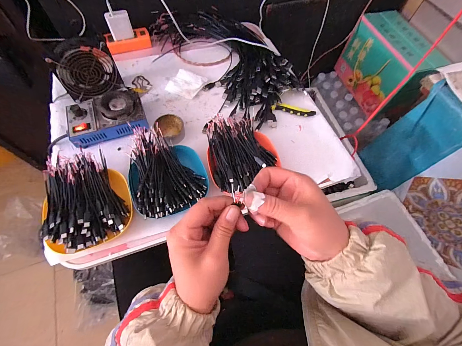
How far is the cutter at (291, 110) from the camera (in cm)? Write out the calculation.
Opposite edges: (272, 105), (315, 115)
True span parallel to the image plane ~ 10.5 cm
Span in the image = sqrt((315 - 272)**2 + (115 - 105)**2) = 44 px
Focal length ~ 230 px
Depth = focal length * true span / span in the image = 230 * 10.5 / 44 = 54.9 cm
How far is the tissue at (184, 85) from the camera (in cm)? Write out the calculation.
Opposite edges: (164, 89), (208, 80)
True span parallel to the image plane ~ 11.2 cm
Span in the image = sqrt((208 - 164)**2 + (89 - 80)**2) = 45 px
Depth = focal length * true span / span in the image = 230 * 11.2 / 45 = 57.2 cm
